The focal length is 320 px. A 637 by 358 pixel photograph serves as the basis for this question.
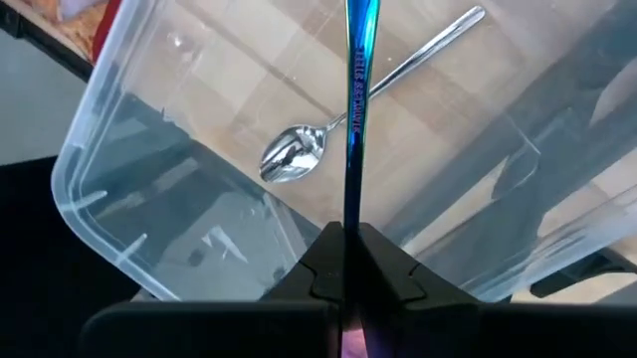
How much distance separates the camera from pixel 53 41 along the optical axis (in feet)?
0.965

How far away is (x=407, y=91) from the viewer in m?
0.253

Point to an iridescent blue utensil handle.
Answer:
(355, 110)

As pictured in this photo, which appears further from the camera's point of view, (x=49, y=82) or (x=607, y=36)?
(x=49, y=82)

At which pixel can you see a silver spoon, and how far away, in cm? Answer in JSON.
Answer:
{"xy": [338, 119], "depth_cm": 27.5}

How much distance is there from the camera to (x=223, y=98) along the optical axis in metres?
0.289

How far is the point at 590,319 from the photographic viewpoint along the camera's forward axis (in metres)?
0.035

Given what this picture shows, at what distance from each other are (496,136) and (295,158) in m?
0.168

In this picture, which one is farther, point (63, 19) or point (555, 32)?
point (63, 19)

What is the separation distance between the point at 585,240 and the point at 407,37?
22.8 cm

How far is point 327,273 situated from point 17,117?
74.73 inches

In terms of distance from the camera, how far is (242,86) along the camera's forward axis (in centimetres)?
28.0

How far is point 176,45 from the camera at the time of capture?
0.276 m

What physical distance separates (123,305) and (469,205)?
0.292 metres

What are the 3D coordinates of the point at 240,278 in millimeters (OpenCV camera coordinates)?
(-57, 71, 236)

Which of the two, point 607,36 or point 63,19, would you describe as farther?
point 63,19

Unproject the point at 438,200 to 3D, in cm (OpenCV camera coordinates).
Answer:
(10.6, 1.7, 28.8)

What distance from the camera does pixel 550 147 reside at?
0.249 meters

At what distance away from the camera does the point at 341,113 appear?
0.272 m
